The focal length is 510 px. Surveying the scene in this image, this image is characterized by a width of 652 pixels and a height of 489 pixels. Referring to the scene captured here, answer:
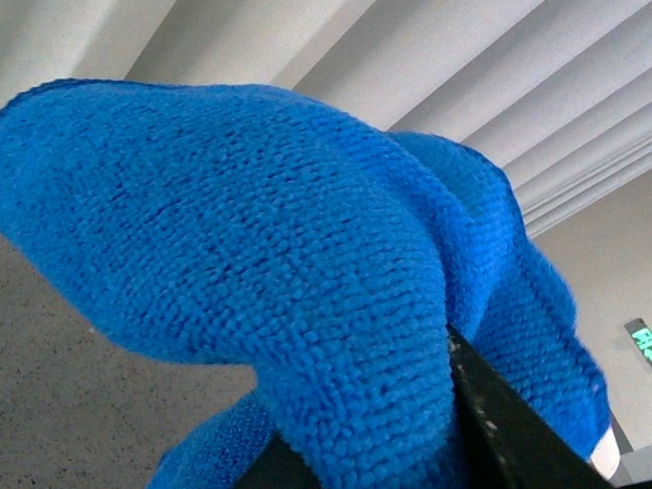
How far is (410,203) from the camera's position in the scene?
96mm

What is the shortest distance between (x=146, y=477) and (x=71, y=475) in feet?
0.188

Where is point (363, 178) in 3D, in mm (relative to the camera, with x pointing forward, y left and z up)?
(88, -7, 12)

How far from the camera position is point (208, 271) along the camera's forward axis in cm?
7.4

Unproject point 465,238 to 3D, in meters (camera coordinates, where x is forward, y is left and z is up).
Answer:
(0.099, -0.028, 0.001)

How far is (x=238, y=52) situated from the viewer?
470mm

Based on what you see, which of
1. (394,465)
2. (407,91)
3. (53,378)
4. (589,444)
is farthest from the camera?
(407,91)

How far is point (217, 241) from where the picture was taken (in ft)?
0.250

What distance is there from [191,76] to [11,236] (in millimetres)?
447

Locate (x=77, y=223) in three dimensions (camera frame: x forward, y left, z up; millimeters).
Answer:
(84, 41, 3)

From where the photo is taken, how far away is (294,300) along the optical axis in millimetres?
70

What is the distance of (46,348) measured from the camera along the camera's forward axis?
0.402 meters

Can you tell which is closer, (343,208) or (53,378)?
(343,208)

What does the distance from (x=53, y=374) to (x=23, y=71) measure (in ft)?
0.846

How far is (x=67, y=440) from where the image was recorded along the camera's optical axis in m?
0.377

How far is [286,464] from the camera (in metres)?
0.063

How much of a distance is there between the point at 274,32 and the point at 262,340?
433 mm

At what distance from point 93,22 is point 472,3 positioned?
31.4 centimetres

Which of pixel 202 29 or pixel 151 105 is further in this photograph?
pixel 202 29

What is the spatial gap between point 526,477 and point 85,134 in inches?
3.52

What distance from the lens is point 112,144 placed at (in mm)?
90

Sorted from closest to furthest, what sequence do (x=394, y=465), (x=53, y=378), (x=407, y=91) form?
(x=394, y=465) → (x=53, y=378) → (x=407, y=91)

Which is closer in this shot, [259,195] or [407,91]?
[259,195]
